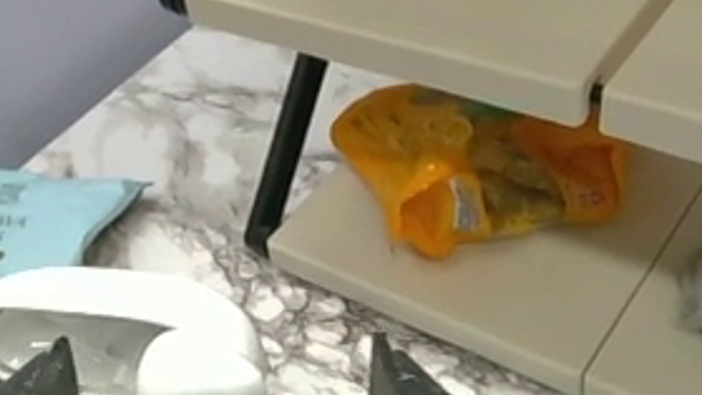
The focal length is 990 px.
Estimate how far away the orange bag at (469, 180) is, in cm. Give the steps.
Physical span ≈ 18.0 cm
Endpoints: (345, 157), (620, 208)
Apparent span = √((620 - 345)² + (208 - 157)²) = 280 px
Distance from the camera = focal length × physical span / apparent span = 990 × 18.0 / 280 = 63.6 cm
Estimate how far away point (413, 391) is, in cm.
12.3
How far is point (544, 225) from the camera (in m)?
0.623
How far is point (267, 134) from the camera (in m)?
0.802
